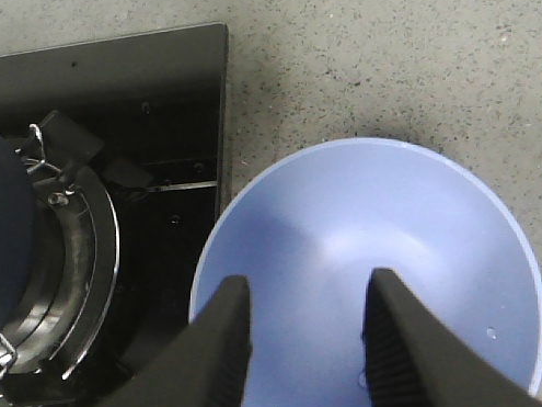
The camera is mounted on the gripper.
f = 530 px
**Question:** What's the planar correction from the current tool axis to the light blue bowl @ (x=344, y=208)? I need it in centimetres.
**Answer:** Right by 2.0 cm, then down by 5.3 cm.

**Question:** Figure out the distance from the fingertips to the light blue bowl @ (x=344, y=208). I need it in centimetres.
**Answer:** 17.3 cm.

